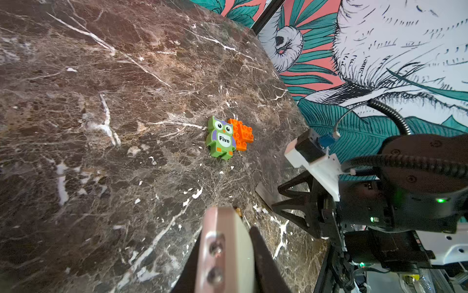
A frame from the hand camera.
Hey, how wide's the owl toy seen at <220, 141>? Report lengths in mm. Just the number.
53
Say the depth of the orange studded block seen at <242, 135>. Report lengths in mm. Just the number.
333
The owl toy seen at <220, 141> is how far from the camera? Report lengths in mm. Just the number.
289
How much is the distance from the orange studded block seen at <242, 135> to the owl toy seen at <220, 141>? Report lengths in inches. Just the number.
2.4
